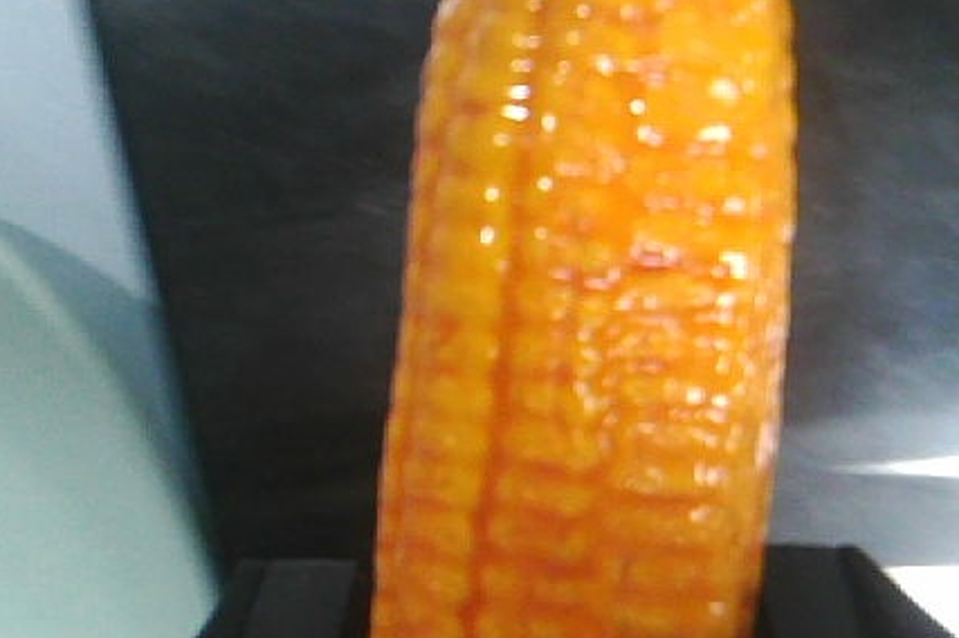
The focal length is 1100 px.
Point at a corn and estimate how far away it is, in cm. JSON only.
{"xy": [591, 356], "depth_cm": 9.0}
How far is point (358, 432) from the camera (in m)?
0.153
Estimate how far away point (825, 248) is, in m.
0.142
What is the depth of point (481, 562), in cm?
9.2
